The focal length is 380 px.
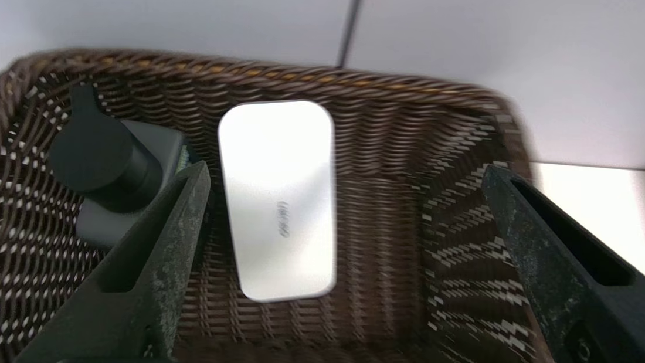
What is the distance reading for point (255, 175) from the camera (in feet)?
0.693

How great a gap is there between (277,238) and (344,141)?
85 millimetres

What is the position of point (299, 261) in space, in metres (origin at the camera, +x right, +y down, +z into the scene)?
(-0.015, 0.050, 0.235)

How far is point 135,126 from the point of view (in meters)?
0.185

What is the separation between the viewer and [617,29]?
0.614 ft

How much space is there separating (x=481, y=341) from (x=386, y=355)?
0.210ft

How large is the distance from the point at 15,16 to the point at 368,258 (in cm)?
26.0

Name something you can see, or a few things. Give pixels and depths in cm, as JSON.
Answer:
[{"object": "basket", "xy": [354, 85], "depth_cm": 22.3}]

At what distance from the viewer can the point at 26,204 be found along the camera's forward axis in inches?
7.99

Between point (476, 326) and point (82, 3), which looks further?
point (476, 326)

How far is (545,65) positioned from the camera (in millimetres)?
214

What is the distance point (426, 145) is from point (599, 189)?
0.194m

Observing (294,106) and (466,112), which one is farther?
(466,112)

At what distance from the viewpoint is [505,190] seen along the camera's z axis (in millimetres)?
111

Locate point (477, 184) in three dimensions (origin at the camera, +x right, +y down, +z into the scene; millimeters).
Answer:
(99, 2, 242)

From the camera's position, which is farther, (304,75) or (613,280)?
(304,75)

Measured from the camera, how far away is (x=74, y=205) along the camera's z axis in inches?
9.35

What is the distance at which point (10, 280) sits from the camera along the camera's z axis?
190mm
